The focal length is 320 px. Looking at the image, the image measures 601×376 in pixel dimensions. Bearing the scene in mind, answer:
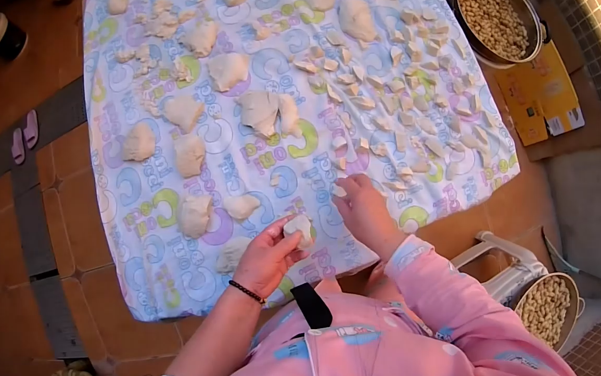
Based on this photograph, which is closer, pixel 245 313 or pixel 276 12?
pixel 245 313

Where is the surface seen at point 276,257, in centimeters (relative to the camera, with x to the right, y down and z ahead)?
(-3.2, 9.4, 42.9)

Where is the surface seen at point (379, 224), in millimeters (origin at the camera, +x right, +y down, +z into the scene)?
(114, 53, 455)

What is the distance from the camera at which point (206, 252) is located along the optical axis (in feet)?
1.98

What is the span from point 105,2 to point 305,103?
25.34 inches

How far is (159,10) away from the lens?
0.64 meters

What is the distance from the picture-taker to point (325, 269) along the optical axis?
582 millimetres

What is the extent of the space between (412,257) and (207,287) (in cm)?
39.9

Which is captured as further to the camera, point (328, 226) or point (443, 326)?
point (328, 226)

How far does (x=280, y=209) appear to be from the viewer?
59.9cm

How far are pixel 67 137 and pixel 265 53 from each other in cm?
142.7

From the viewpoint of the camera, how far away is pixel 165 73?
0.63 metres

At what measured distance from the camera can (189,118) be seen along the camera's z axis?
60.5 centimetres

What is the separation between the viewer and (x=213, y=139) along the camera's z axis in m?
0.61

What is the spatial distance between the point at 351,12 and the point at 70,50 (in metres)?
1.94

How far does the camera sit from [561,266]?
1.11 meters

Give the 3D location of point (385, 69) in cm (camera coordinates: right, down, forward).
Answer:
(17.8, -24.0, 61.2)

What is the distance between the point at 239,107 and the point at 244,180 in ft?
0.48

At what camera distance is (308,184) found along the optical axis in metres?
0.60

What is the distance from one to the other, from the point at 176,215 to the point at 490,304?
0.56 m
